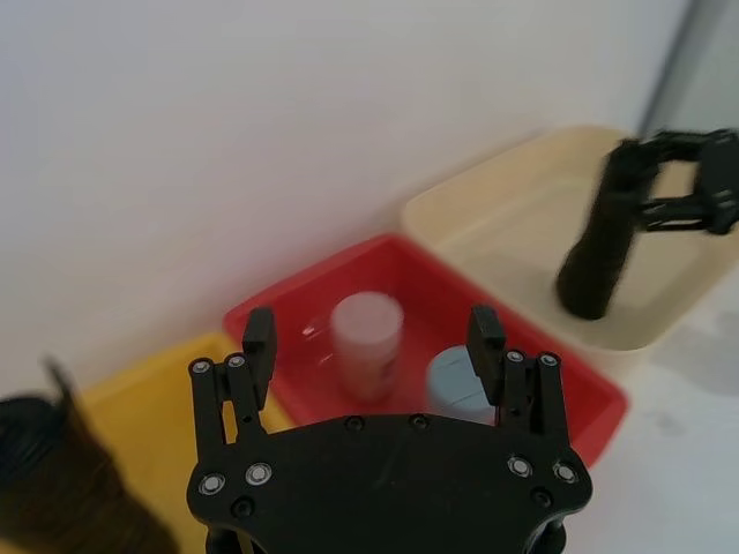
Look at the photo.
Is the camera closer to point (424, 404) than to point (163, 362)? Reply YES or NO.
NO
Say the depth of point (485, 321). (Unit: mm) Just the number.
165
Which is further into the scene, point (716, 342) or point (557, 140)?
point (557, 140)
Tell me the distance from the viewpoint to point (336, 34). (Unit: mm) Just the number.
338
